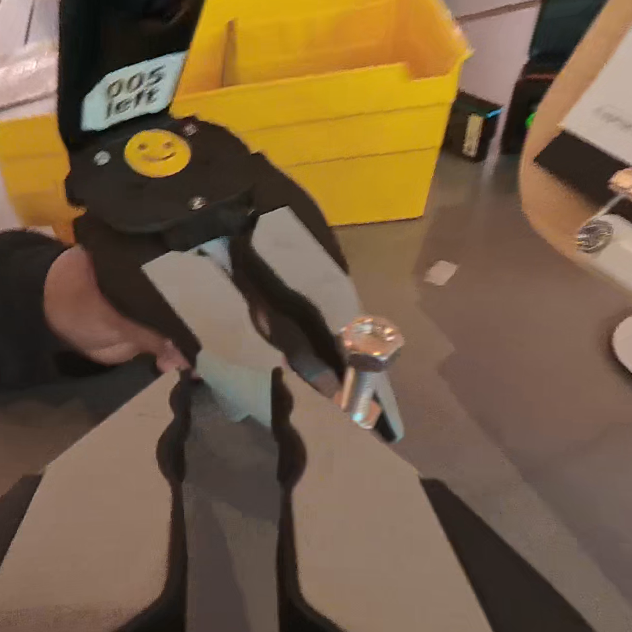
Question: how about pixel (480, 537), is it farther than 4 cm from the camera
Reply YES or NO.
Answer: YES

Question: does the camera sit more than 20 cm from the bolt at pixel (363, 385)
Reply YES or NO.
Answer: NO

Question: When you look at this picture and think about how far things are from the camera, which would you say is nearer, pixel (194, 467) or the yellow bin at pixel (320, 96)? Answer in a sentence.
Answer: Checking pixel (194, 467) against the yellow bin at pixel (320, 96), the one with less depth is pixel (194, 467).

Question: What's the distance from my viewpoint to pixel (23, 281)? Answer in cm. Answer in a sentence.
Answer: The range from the camera to pixel (23, 281) is 27.2 cm.

